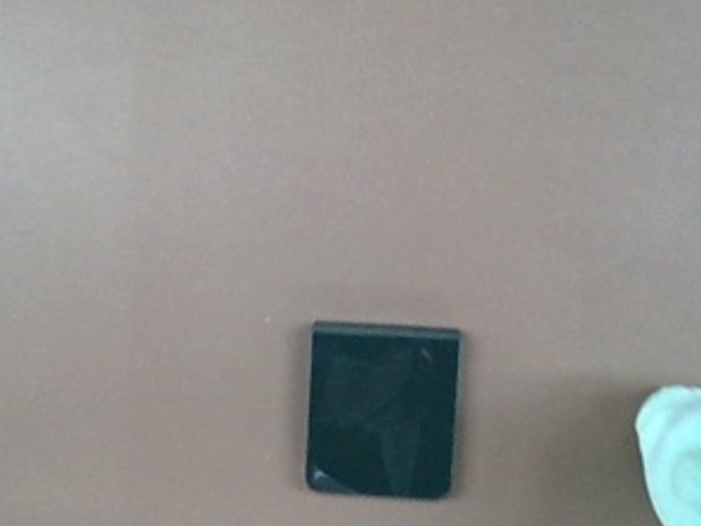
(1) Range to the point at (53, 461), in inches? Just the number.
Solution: 18.0
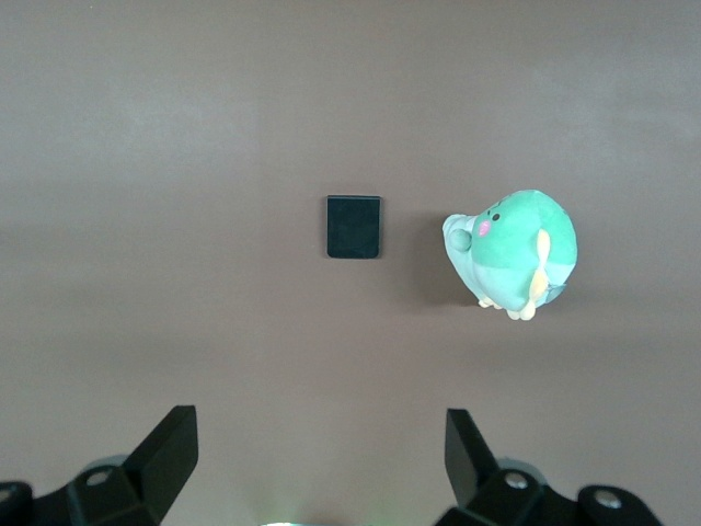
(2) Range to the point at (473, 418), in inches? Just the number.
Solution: 24.9
